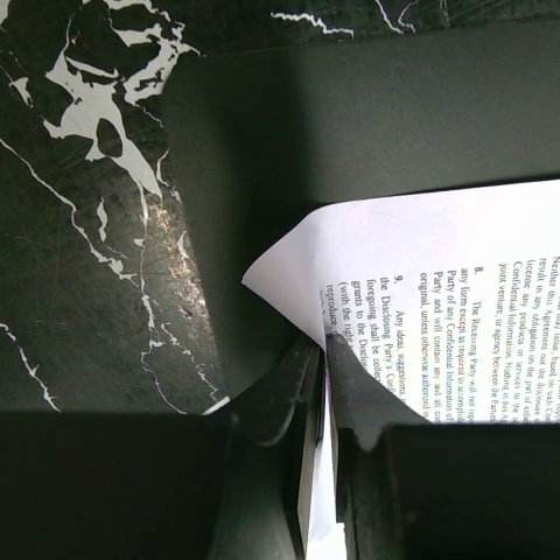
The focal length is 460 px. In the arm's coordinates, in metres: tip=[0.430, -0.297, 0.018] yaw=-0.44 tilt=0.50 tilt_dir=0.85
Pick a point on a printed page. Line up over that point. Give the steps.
Printed page: pixel (532, 302)
Going straight down, the gripper lands at: (322, 343)
Offset right in the image ≈ 0.072 m
Offset up in the image ≈ 0.011 m
Image right, in the arm's axes = (cos(yaw), sin(yaw)) = (cos(-0.44), sin(-0.44)) = (0.905, -0.426)
Image up, in the arm's axes = (-sin(yaw), cos(yaw)) = (0.426, 0.905)
Move = offset right · image right + offset up · image up = 0.072 · (0.905, -0.426) + 0.011 · (0.426, 0.905) = (0.070, -0.021) m
New position = tip + move = (0.430, -0.297) + (0.070, -0.021) = (0.500, -0.318) m
Length of the move = √(0.070² + (-0.021)²) = 0.073 m
Lined up before moving (within 0.02 m)? 0.073 ≥ 0.02, so no
